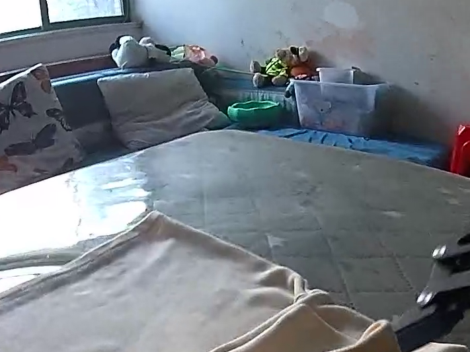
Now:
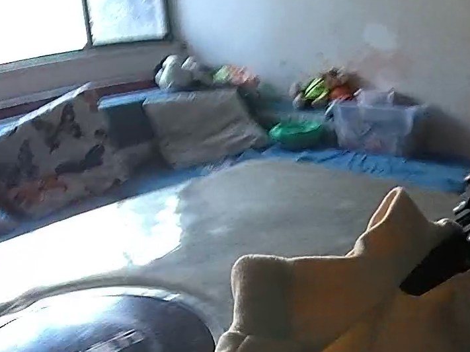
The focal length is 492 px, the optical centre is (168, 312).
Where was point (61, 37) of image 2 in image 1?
[15, 16]
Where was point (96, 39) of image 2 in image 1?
[52, 19]
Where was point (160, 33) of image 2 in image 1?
[117, 12]
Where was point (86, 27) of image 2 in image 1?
[41, 7]
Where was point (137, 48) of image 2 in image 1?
[93, 27]
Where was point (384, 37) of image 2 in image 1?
[345, 17]
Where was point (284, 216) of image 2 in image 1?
[234, 186]
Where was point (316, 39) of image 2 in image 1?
[276, 18]
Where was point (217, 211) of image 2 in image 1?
[161, 182]
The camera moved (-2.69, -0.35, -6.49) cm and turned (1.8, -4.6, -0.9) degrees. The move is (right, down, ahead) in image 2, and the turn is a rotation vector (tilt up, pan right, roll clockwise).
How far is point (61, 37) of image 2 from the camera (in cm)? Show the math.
Match in image 1: (15, 16)
Lens distortion: too large to triangulate
Depth: about 281.9 cm
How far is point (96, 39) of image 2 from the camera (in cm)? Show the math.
Match in image 1: (52, 19)
Lens distortion: too large to triangulate
Depth: about 297.0 cm
